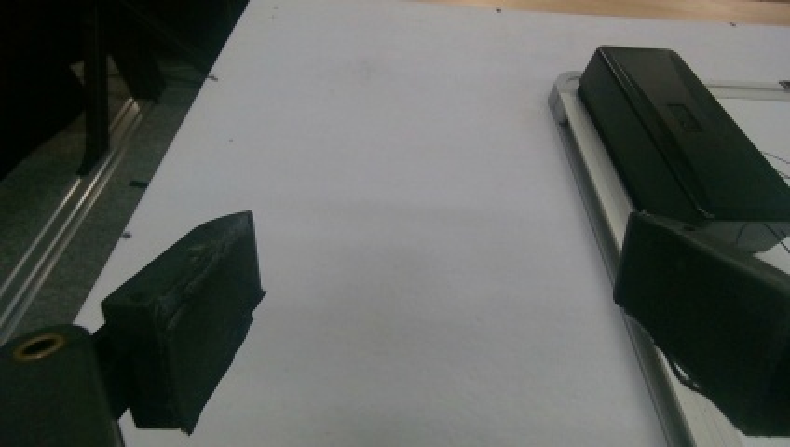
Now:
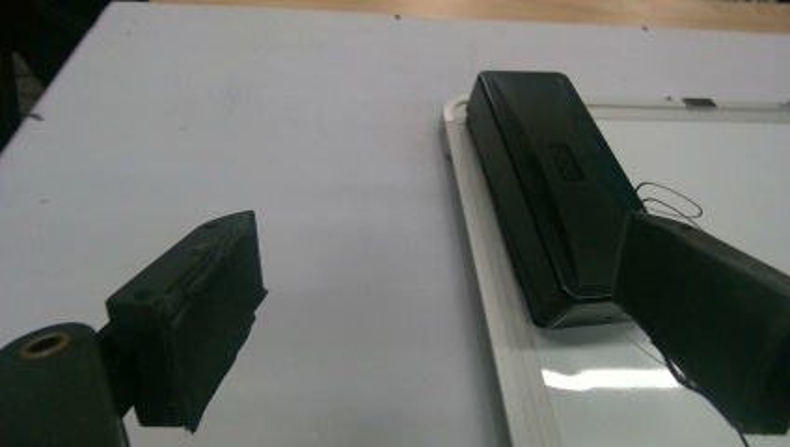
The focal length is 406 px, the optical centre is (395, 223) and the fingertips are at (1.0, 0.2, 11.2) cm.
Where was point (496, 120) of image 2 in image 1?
[617, 83]
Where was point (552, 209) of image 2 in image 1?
[678, 151]
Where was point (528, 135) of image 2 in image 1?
[648, 95]
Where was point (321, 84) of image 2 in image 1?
[440, 62]
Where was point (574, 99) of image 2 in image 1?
[687, 71]
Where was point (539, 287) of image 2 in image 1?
[670, 212]
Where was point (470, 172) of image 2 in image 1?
[586, 131]
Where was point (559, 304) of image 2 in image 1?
[695, 220]
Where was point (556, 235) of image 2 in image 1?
[685, 170]
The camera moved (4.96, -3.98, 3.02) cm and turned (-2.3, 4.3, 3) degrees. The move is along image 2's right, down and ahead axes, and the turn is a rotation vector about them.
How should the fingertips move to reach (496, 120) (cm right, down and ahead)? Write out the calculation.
Match in image 1: (617, 83)
Lens distortion: small
Without the rotation = (617, 83) rotated by (2.3, -4.3, -3) degrees = (574, 60)
Disparity in x = 574 - 496 = 78 px
Pixels from centre = 574 - 395 = 179 px
Depth = (focal length × move right - pixels from centre × move ahead) / disparity = (406 × 4.96 - 179 × 3.02) / 78 = (2013.76 - 540.58) / 78 = 1473.18 / 78 = 18.9 cm
Right of the camera = (x - centre x) × depth / focal length = (496 - 395) × 18.9 / 406 = 4.7 cm
Down from the camera = (y - centre y) × depth / focal length = (120 - 223) × 18.9 / 406 = -4.8 cm
From the fingertips = (right, down, depth) - fingertips = (4.7, -4.8, 18.9) - (1.0, 0.2, 11.2) = (3.7, -5.0, 7.7) cm
Between the fingers? no
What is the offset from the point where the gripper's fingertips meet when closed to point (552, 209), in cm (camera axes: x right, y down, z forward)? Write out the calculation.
Match in image 1: (678, 151)
Lens distortion: small
Without the rotation = (678, 151) rotated by (2.3, -4.3, -3) degrees = (633, 124)
Disparity in y = 124 - 209 = -85 px
Pixels from centre = 124 - 223 = -99 px
Depth = (focal length × move down - pixels from centre × move ahead) / disparity = (406 × (-3.98) - (-99) × 3.02) / (-85) = (-1615.88 - (-298.98)) / (-85) = -1316.9 / (-85) = 15.5 cm
Right of the camera = (x - centre x) × depth / focal length = (552 - 395) × 15.5 / 406 = 6.0 cm
Down from the camera = (y - centre y) × depth / focal length = (209 - 223) × 15.5 / 406 = -0.5 cm
From the fingertips = (right, down, depth) - fingertips = (6.0, -0.5, 15.5) - (1.0, 0.2, 11.2) = (5.0, -0.7, 4.3) cm
Between the fingers? no
